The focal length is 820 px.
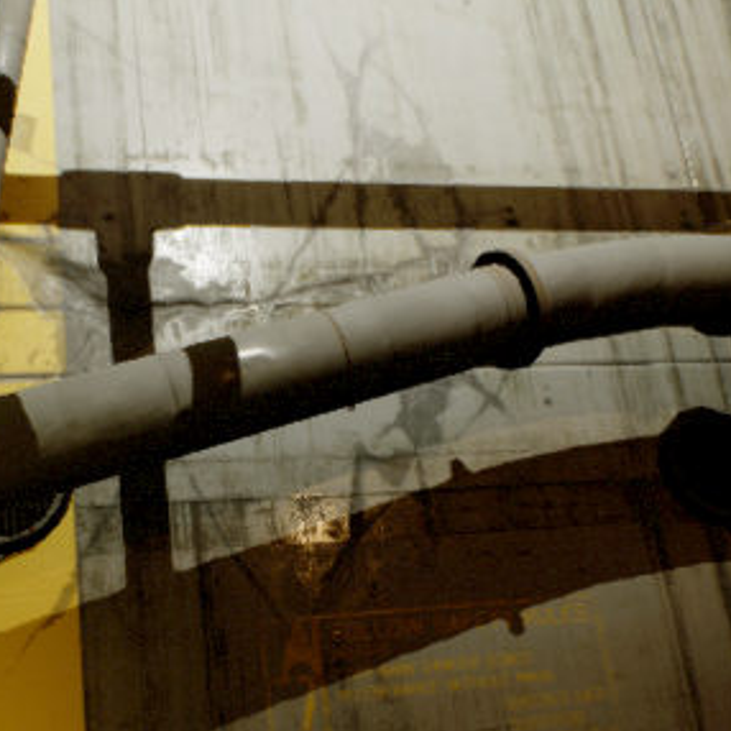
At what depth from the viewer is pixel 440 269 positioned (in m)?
5.94

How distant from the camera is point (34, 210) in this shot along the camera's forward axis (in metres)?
5.23

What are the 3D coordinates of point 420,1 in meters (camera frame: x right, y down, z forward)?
(0.34, -2.65, 6.96)

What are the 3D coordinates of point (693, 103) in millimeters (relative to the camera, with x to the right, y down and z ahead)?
(2475, -1923, 7323)

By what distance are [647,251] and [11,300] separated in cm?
364

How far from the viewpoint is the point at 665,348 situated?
20.4ft

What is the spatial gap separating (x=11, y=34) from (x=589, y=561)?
4783 mm

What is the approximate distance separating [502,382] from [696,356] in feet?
4.98

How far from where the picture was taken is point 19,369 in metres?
4.73

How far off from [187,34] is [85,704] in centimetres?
463

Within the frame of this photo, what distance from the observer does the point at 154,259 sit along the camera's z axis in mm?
5329

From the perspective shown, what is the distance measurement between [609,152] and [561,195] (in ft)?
2.02

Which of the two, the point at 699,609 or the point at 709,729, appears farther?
the point at 699,609

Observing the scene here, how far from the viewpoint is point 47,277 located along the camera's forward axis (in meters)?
5.05

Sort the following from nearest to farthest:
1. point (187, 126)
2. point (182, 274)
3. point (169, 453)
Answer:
1. point (169, 453)
2. point (182, 274)
3. point (187, 126)

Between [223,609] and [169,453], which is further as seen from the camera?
[223,609]

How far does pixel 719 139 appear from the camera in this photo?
285 inches

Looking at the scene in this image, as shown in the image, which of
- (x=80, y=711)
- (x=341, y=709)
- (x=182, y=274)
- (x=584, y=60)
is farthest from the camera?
(x=584, y=60)

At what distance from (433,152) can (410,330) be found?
2.57 metres

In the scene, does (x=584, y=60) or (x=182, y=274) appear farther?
(x=584, y=60)

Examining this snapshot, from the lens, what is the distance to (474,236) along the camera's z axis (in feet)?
20.2

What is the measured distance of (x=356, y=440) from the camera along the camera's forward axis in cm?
518

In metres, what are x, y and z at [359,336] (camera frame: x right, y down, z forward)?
(-0.05, -0.11, 4.07)
